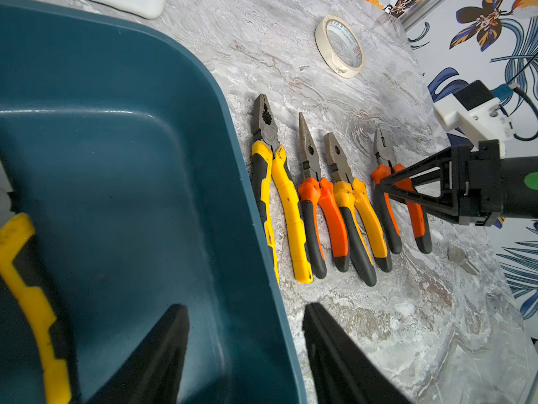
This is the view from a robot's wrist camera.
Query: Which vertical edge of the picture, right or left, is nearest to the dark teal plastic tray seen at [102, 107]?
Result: left
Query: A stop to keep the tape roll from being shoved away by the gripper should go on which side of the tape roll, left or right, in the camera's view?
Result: right
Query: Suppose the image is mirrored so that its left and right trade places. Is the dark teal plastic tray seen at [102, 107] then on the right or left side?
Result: right
